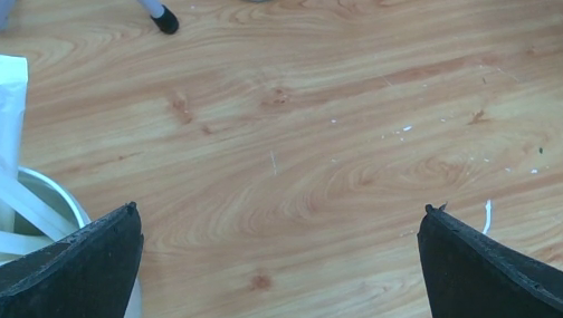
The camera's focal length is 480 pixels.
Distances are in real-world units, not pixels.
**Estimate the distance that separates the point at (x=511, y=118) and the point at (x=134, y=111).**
approx. 359 millimeters

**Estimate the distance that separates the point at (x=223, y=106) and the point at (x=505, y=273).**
approx. 369 millimeters

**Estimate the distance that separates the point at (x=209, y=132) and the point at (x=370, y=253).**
approx. 175 millimeters

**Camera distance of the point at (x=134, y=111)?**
approx. 431 millimeters

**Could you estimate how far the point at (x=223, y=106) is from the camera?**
approx. 443 millimeters

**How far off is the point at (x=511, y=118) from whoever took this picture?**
approx. 472 millimeters

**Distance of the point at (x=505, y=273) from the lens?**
approx. 94 millimeters

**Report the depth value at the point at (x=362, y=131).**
approx. 448 millimeters

